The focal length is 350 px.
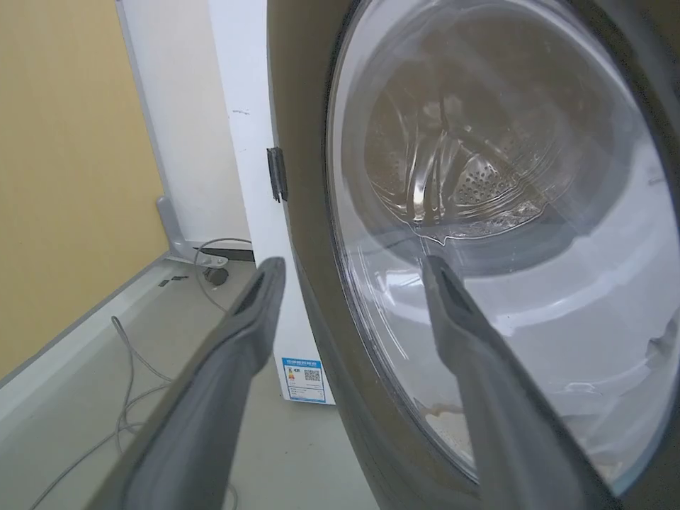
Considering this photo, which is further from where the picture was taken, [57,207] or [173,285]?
[173,285]

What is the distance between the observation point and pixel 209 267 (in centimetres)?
108.6

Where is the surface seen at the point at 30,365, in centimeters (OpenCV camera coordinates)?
(-66.9, 23.8, 75.4)

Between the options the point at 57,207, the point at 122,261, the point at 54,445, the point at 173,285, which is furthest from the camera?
the point at 173,285

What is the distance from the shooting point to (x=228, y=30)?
360mm

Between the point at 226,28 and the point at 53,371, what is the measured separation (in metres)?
0.85

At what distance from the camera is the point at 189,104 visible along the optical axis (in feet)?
3.08

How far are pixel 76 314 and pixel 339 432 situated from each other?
0.69 metres

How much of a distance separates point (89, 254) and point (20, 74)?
0.40m

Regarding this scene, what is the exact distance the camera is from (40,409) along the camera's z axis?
0.72 m

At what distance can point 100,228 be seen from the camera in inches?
34.40

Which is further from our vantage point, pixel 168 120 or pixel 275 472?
pixel 168 120

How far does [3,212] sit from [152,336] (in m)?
0.40

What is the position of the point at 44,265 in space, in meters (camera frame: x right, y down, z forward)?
(-0.639, 0.022, 0.757)

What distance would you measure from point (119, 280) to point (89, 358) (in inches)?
8.18

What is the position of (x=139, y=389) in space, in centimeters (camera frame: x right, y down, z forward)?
(-42.5, 28.4, 74.8)

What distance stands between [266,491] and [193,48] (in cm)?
97.9

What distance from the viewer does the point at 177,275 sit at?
3.757ft

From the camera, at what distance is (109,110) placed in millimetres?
852

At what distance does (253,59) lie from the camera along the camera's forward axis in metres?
0.37

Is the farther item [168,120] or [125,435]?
[168,120]

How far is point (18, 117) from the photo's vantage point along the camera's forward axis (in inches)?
26.41

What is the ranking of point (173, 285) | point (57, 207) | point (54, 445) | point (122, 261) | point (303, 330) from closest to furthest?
1. point (303, 330)
2. point (54, 445)
3. point (57, 207)
4. point (122, 261)
5. point (173, 285)
